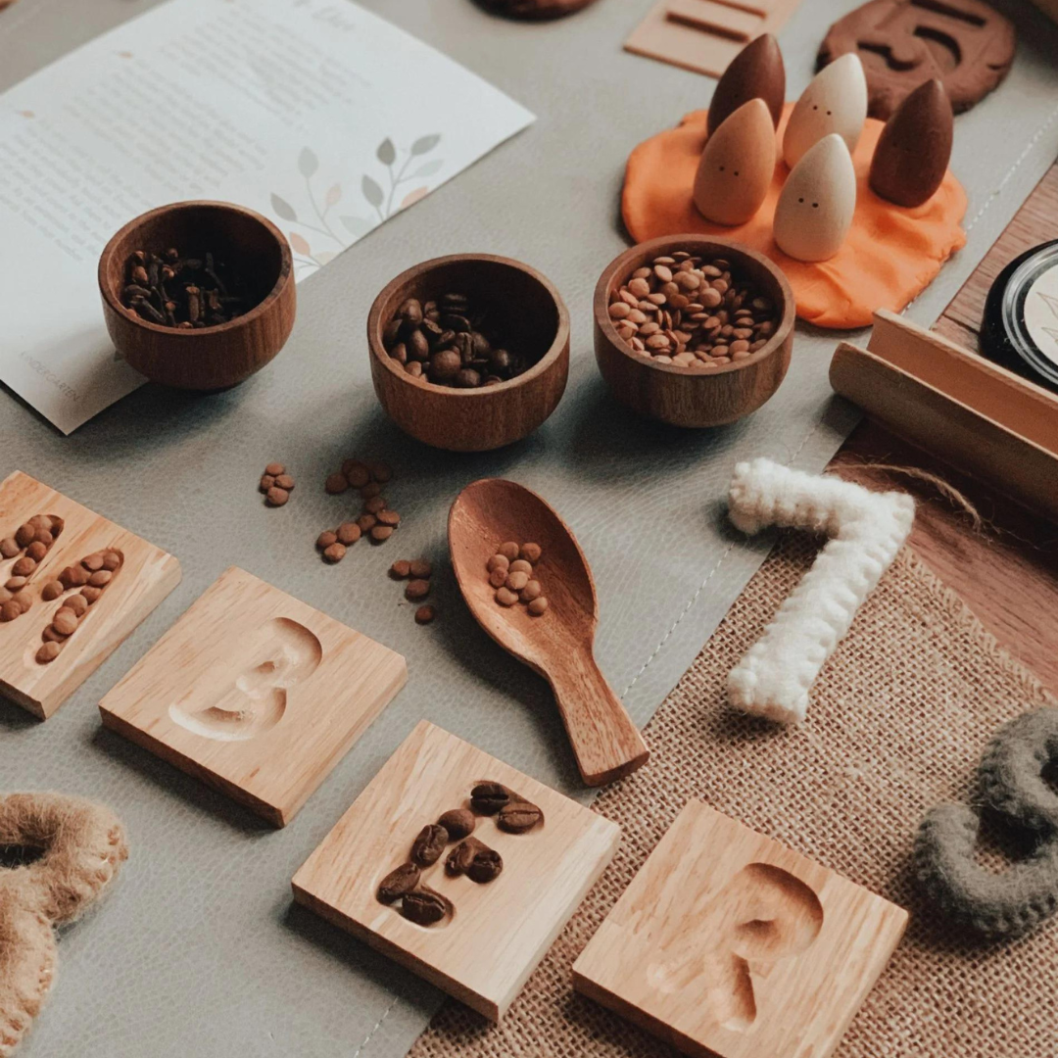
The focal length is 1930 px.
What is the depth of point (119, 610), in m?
0.488
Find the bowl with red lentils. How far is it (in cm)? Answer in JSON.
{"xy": [693, 330], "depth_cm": 52.7}
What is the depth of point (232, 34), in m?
0.645
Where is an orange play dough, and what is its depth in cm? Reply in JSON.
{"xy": [818, 287], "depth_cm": 56.6}
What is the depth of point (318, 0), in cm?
65.8
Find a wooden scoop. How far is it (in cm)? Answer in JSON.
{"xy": [554, 626], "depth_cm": 49.3}
